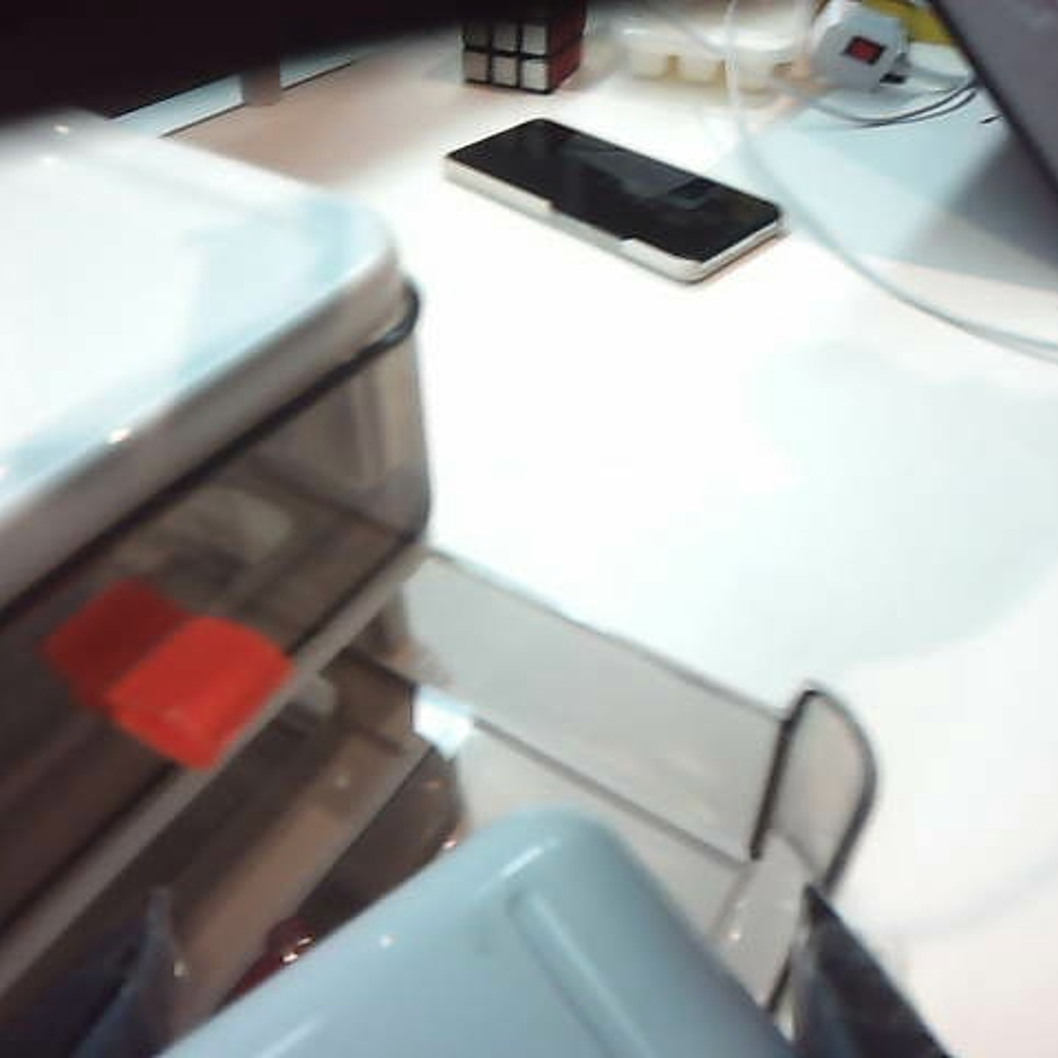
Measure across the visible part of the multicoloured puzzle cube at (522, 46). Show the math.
True span ≈ 6.9 cm
Endpoints: (463, 46), (580, 46)
Apparent span = 580 - 463 = 117 px
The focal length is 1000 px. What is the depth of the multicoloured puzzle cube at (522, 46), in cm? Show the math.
Depth = focal length * true span / apparent span = 1000 * 6.9 / 117 = 59.0 cm
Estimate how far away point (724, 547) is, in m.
0.321
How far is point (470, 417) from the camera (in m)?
0.368
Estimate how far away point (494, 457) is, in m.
0.351
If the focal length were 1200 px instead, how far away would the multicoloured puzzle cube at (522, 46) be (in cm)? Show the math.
Depth = focal length * true span / apparent span = 1200 * 6.9 / 117 = 70.8 cm
